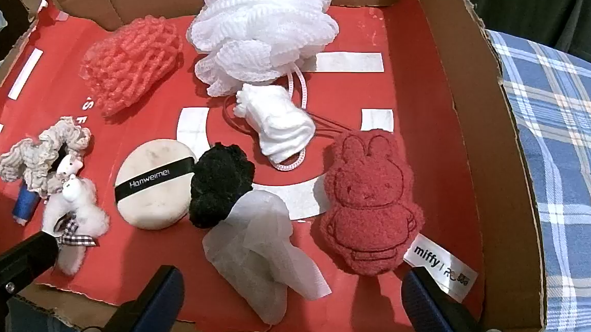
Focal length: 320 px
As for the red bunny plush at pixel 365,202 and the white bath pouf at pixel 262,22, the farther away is the white bath pouf.
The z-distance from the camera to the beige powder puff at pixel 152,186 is seventeen centimetres.
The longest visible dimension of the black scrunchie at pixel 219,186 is four centimetres.
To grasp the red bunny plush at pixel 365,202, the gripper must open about four centimetres.
